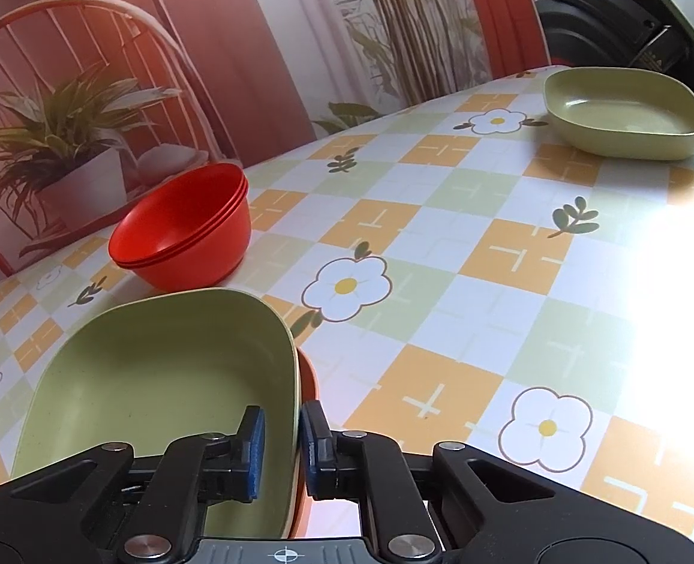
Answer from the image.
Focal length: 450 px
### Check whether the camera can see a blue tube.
No

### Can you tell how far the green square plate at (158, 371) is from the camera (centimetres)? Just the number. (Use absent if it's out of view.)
19.5

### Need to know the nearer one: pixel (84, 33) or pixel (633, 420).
pixel (633, 420)

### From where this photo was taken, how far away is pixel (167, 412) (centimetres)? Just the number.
18.1

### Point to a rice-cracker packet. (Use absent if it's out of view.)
absent

